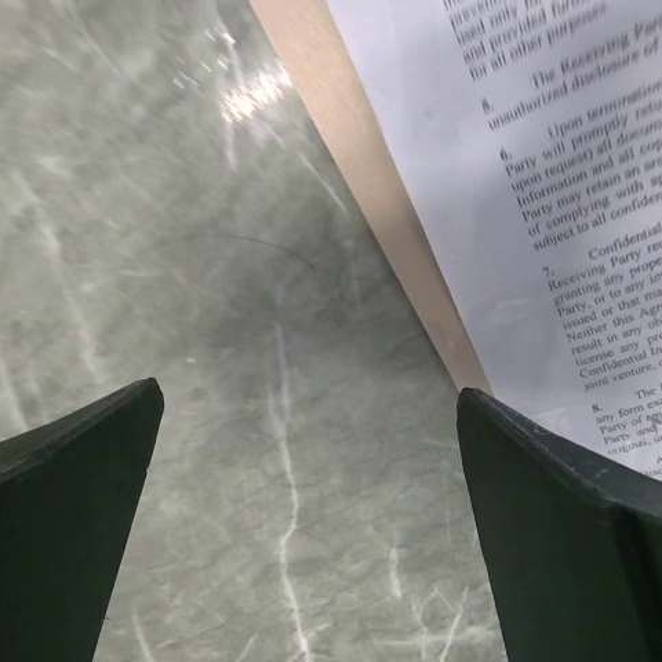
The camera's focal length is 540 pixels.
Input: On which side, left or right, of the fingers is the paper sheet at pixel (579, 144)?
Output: right
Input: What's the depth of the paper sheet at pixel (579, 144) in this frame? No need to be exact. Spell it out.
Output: thirteen centimetres
